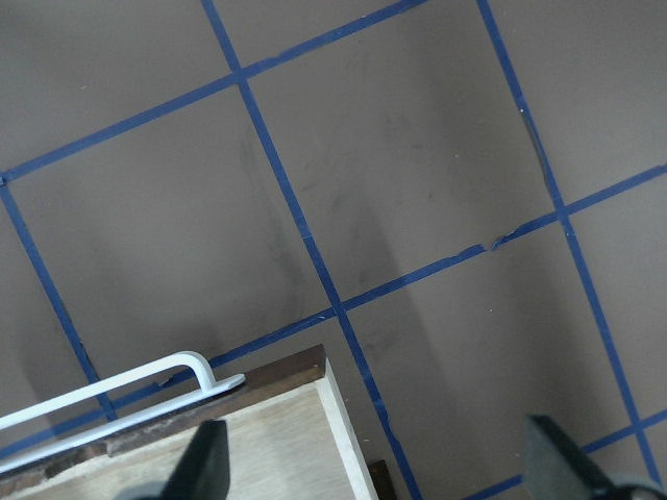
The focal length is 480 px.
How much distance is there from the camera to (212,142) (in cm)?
45.4

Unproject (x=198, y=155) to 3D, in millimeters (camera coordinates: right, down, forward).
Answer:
(-133, -86, 454)

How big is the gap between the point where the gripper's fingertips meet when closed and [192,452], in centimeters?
6.1

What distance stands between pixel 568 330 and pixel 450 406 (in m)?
0.141

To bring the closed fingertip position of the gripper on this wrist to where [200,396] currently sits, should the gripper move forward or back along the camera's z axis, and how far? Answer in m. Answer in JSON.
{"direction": "forward", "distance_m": 0.156}

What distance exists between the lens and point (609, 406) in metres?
0.493

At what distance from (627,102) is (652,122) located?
3.3cm

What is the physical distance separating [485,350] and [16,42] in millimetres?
532

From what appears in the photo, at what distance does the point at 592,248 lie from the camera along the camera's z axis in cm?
48.0

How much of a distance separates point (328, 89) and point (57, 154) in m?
0.260

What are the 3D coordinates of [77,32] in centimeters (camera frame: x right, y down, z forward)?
(-24.1, -19.7, 44.0)

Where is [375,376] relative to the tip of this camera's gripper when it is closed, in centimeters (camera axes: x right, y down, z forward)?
(2.5, 6.9, 32.0)

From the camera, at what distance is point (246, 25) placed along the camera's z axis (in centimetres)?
44.7

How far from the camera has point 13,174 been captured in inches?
17.61

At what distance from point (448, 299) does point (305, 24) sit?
0.296 metres

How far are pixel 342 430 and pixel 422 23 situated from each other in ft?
1.207

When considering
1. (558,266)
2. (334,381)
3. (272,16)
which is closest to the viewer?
(334,381)

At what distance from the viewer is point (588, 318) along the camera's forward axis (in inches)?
19.09

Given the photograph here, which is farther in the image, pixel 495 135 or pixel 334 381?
pixel 495 135

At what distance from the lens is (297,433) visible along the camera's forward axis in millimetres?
352

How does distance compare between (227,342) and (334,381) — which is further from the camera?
(227,342)

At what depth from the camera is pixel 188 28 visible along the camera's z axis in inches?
17.51

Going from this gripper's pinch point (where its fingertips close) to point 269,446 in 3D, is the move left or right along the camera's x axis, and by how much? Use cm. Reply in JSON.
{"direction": "left", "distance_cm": 6.2}

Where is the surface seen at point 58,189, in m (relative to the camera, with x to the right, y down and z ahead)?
(-0.263, -0.054, 0.450)

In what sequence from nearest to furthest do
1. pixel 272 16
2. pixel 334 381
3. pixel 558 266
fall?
pixel 334 381 → pixel 272 16 → pixel 558 266

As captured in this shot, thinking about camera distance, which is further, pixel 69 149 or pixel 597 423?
pixel 597 423

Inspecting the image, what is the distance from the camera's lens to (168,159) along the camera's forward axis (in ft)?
1.486
